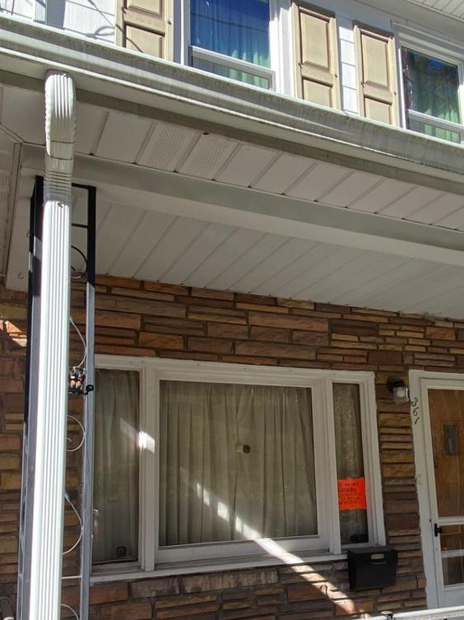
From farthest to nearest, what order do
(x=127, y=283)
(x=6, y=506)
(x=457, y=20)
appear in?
(x=457, y=20)
(x=127, y=283)
(x=6, y=506)

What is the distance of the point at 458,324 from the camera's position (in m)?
4.99

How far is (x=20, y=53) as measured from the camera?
2137 millimetres

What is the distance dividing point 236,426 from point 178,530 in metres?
0.79

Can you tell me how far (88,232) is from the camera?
246 centimetres

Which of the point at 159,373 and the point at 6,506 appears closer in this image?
the point at 6,506

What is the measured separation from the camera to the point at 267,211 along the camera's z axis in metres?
2.80

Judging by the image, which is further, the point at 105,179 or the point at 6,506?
the point at 6,506

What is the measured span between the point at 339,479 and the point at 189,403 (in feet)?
3.98

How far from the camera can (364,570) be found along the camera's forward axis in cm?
399

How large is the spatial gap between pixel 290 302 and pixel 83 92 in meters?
2.47

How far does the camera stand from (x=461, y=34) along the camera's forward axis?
5.35 m

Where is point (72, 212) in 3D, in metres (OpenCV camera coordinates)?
(-0.68, -0.40, 2.82)

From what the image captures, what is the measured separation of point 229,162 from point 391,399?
2.64 metres

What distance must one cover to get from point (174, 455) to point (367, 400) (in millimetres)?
1492

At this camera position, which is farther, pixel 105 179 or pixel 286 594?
pixel 286 594

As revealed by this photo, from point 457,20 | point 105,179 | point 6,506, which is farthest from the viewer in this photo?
point 457,20

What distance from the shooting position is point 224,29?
4523mm

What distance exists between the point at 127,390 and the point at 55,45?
7.43ft

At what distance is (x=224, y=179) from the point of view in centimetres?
268

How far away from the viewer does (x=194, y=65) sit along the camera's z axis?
14.2ft

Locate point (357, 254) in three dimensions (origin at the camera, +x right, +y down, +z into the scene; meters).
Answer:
(0.71, -0.30, 3.56)

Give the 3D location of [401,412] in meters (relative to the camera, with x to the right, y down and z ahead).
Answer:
(1.29, 0.78, 4.59)
